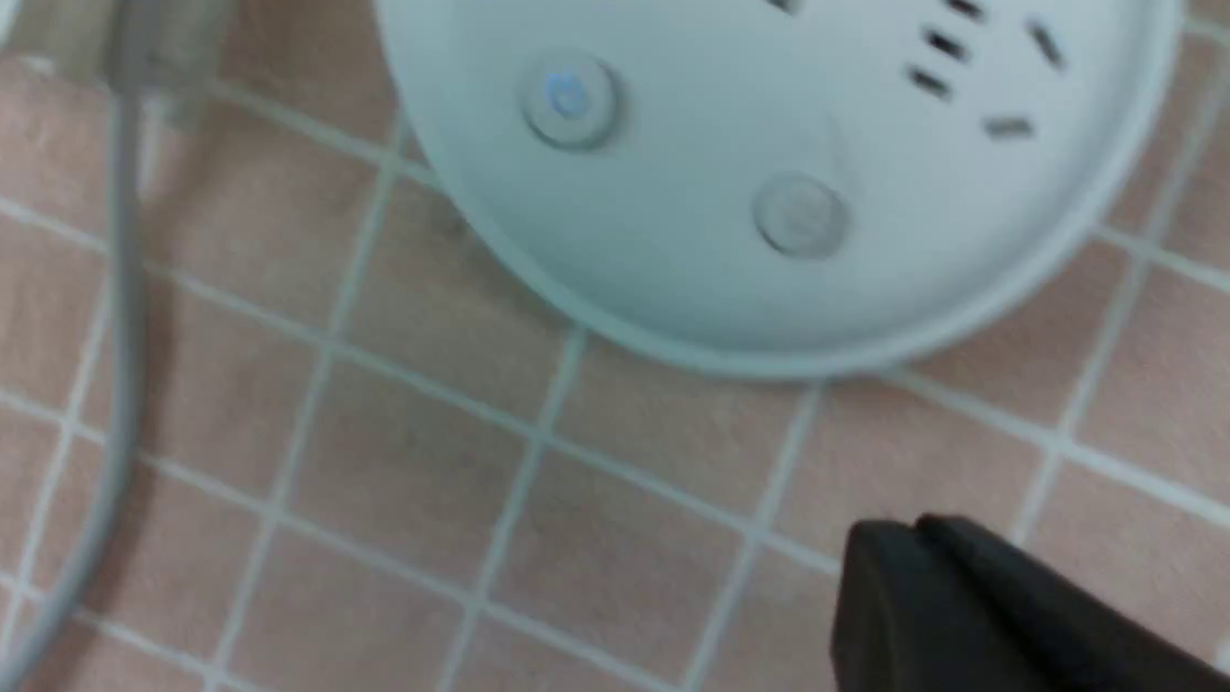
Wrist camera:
[request] What's the camera depth reading for the round button at pixel 798,207? No need to be exact.
[reply] about 0.17 metres
